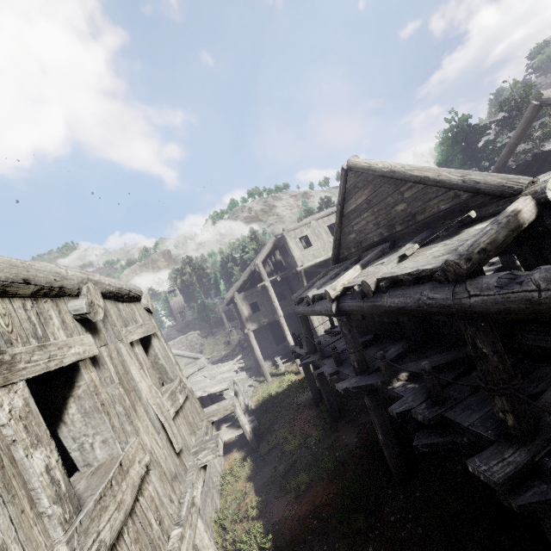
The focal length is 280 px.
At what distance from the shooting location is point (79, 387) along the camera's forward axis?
8.11 feet

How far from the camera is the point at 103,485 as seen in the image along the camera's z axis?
2031mm

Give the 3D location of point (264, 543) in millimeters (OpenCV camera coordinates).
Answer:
(-324, 8069, 8289)

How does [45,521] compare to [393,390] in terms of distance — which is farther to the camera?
[393,390]

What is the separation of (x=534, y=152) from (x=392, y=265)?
13.4 m

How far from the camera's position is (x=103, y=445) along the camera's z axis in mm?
2451

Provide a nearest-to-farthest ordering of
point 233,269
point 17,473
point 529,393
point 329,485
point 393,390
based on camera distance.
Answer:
point 17,473 < point 529,393 < point 393,390 < point 329,485 < point 233,269

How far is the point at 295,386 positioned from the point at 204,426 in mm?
13885

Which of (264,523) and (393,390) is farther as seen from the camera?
(264,523)

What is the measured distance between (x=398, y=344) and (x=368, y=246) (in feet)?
11.6

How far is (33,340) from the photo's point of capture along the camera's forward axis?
215 centimetres

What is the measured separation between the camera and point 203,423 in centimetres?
510

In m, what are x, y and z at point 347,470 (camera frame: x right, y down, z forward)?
(2.45, 6.64, 9.38)

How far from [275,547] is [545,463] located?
336 inches

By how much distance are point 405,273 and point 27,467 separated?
18.1 feet

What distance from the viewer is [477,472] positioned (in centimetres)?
379

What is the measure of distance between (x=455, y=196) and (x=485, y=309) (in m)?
3.45

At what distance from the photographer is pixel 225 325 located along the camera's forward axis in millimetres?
51375

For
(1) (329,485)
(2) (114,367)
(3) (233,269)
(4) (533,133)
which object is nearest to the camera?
(2) (114,367)

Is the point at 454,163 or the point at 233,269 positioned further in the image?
the point at 233,269

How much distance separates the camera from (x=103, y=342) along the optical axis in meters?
3.17

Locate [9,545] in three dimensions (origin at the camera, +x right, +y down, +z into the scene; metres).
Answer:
(-1.29, 1.31, 1.33)

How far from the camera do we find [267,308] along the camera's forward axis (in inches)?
923
